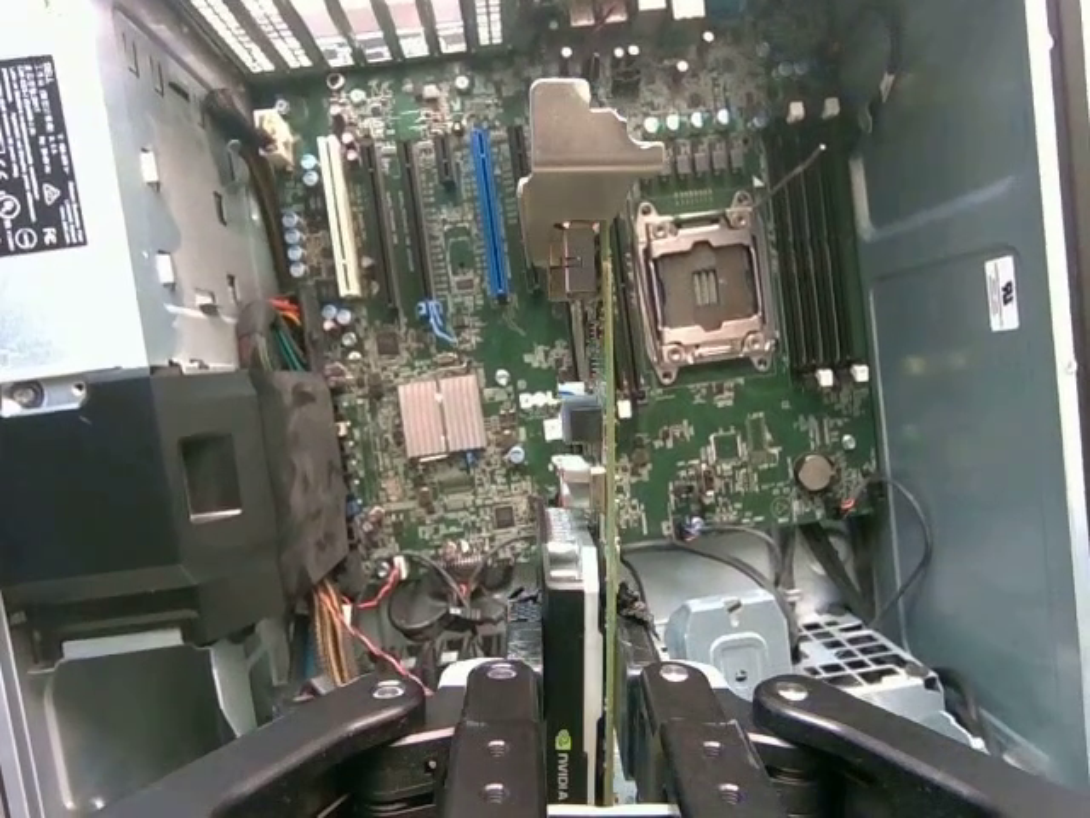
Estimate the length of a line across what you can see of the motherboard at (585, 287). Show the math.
Real span ≈ 31.0 cm
Edge pixels: (305, 324), (854, 253)
Apparent span = √((854 − 305)² + (324 − 253)²) = 554 px
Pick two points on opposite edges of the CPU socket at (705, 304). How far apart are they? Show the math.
Real span ≈ 8.3 cm
Edge pixels: (694, 214), (713, 361)
Apparent span = √((713 − 694)² + (361 − 214)²) = 148 px
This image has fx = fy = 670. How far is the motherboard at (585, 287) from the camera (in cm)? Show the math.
Distance from the camera = focal length × real span ÷ apparent span = 670 × 31.0 ÷ 554 = 37.5 cm
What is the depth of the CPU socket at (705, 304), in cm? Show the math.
Distance from the camera = focal length × real span ÷ apparent span = 670 × 8.3 ÷ 148 = 37.6 cm
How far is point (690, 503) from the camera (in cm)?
38.9
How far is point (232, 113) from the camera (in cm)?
30.8
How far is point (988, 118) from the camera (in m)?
0.272
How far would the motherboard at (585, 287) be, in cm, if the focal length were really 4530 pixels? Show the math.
Distance from the camera = focal length × real span ÷ apparent span = 4530 × 31.0 ÷ 554 = 253.5 cm
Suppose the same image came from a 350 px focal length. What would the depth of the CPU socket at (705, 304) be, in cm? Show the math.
Distance from the camera = focal length × real span ÷ apparent span = 350 × 8.3 ÷ 148 = 19.6 cm
